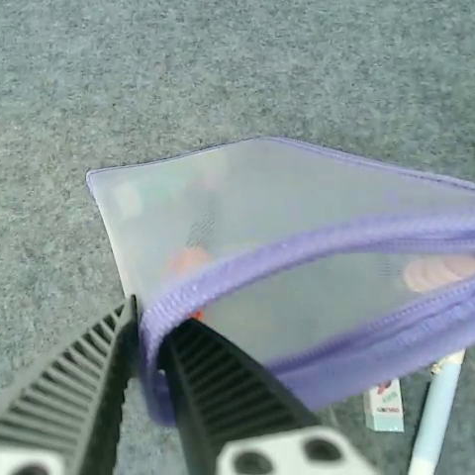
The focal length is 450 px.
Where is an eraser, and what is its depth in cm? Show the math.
Pixel: (384, 406)
Endpoints: (364, 408), (401, 405)
Apparent size = sqrt((401 - 364)^2 + (408 - 405)^2) = 37 px
Actual size ≈ 2.1 cm
Distance from the camera = focal length * actual size / apparent size = 450 * 2.1 / 37 = 25.5 cm
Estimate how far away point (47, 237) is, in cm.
29.7
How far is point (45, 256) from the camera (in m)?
0.293
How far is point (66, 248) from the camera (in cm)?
29.4
